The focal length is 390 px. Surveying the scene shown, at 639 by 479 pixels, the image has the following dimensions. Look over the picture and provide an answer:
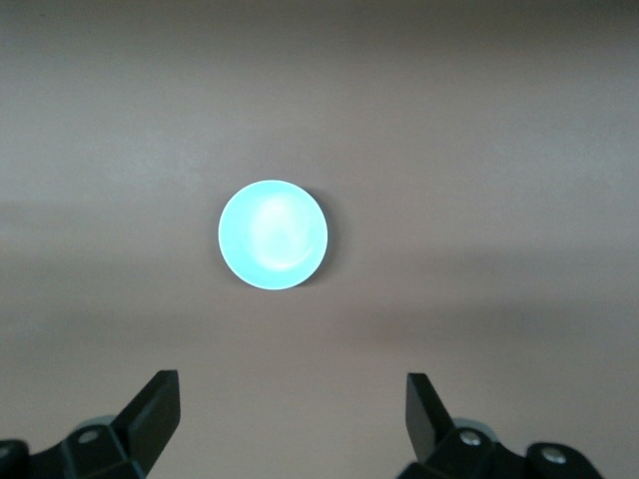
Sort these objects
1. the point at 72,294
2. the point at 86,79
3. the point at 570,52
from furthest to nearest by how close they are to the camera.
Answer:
the point at 72,294 → the point at 86,79 → the point at 570,52

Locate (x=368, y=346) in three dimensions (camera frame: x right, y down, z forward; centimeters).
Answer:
(5.8, 13.1, 47.7)

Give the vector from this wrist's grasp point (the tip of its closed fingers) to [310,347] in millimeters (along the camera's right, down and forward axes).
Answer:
(-4, 73, 318)

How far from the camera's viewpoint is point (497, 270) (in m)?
0.457

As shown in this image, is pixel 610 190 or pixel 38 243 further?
pixel 38 243

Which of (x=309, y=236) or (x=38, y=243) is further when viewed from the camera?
(x=38, y=243)

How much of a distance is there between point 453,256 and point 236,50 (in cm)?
35.1

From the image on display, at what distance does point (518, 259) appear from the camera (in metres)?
0.454

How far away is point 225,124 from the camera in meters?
0.455

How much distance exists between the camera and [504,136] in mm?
439

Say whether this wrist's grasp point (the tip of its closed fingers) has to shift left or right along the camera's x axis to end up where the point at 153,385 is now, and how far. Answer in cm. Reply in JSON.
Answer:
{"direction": "left", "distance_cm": 4.8}

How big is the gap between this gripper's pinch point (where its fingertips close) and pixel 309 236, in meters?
0.299

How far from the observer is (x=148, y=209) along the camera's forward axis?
1.551 feet

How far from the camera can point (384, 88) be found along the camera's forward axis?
1.444ft

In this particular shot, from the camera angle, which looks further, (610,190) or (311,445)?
(311,445)

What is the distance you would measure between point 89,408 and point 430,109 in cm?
57.7

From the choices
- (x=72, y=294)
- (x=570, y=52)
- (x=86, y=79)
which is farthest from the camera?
(x=72, y=294)

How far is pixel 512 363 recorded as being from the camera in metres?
0.469

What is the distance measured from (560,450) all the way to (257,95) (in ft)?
1.440

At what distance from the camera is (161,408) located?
0.436 feet

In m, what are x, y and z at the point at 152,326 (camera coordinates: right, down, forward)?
(-0.216, 0.109, 0.490)

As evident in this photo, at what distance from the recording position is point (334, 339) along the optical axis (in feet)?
1.571

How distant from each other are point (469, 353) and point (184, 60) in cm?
49.0

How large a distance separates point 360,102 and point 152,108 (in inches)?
9.74

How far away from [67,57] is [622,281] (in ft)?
2.328

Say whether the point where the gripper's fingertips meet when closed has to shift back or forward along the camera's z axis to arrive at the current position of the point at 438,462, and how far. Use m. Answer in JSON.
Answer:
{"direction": "back", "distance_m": 0.070}

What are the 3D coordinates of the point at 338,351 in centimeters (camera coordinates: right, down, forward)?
(2.1, 13.8, 48.0)
